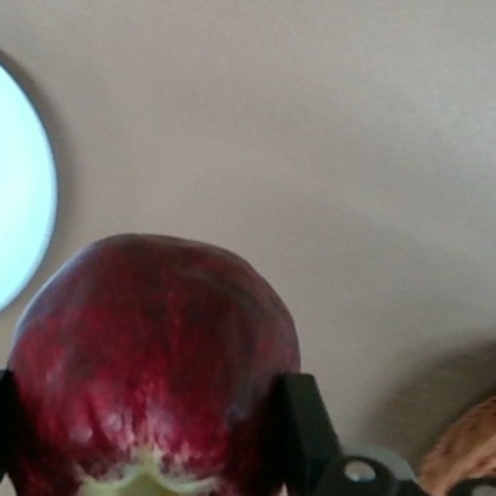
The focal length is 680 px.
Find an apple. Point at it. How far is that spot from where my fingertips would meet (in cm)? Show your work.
Where the fingertips would meet: at (144, 427), depth: about 16.4 cm
Apple: at (152, 348), depth: about 12.7 cm
Forward = object depth - fingertip depth = 12.7 - 16.4 = -3.7 cm
Right of the fingertips: about 0.4 cm
Down from the fingertips: about -2.9 cm
Distance = sqrt(forward^2 + right^2 + down^2) = sqrt((-3.7)^2 + 0.4^2 + (-2.9)^2) = 4.7 cm
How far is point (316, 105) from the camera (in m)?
0.412
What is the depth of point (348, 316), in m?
0.448
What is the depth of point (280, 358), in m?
0.144
